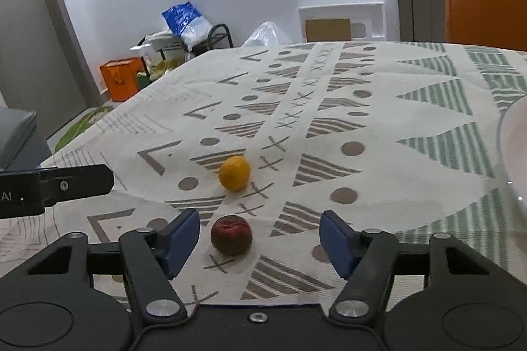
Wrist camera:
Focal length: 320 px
Sharing only one half of the picture, right or left, which half would mostly leave out the white plate seen at (525, 198)?
Answer: left
If I push the white plate seen at (525, 198) from its left side, will it move toward the centre or away from the centre of the photo?
Answer: away from the centre
